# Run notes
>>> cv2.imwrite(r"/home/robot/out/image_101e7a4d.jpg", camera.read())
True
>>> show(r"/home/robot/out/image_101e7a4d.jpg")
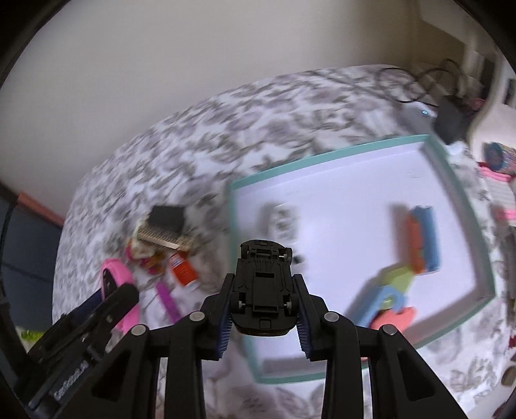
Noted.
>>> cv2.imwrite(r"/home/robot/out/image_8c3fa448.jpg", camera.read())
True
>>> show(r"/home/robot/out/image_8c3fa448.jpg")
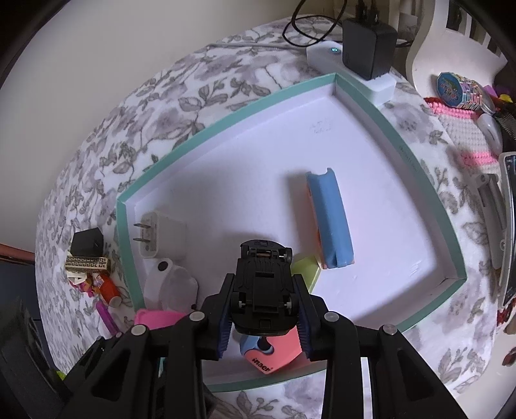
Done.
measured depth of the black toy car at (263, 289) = 10 centimeters
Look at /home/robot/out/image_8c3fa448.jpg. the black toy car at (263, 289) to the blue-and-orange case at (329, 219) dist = 6 centimeters
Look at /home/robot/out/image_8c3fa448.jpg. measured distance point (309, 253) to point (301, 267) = 2 centimeters
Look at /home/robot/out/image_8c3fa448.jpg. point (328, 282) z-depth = 15 centimeters
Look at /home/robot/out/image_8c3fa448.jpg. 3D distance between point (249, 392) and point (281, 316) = 13 centimeters
